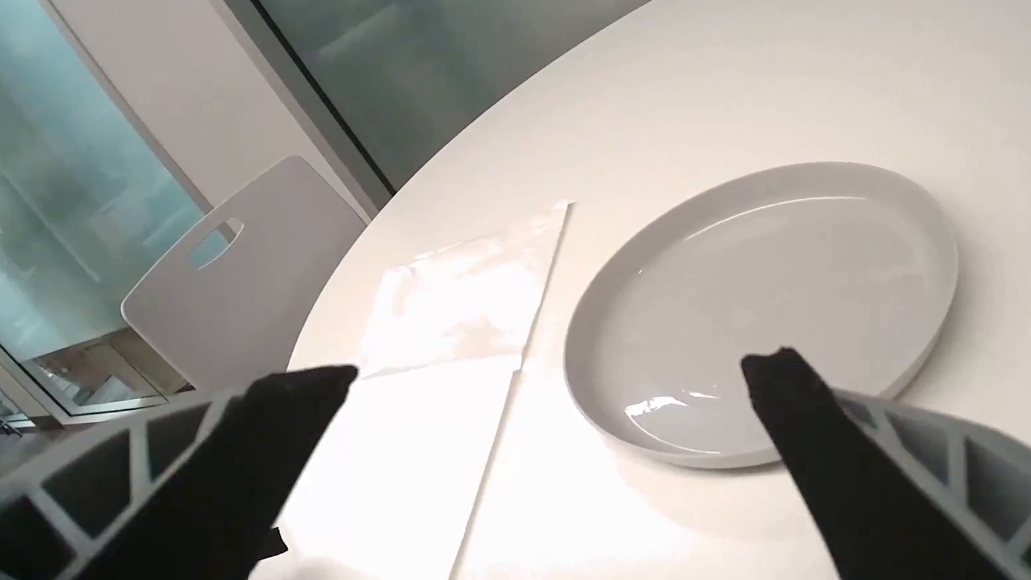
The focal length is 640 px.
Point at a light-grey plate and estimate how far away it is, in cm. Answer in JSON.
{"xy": [825, 259], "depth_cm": 29.9}
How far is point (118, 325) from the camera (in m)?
2.53
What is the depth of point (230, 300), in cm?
104.4
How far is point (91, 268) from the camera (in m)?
2.31
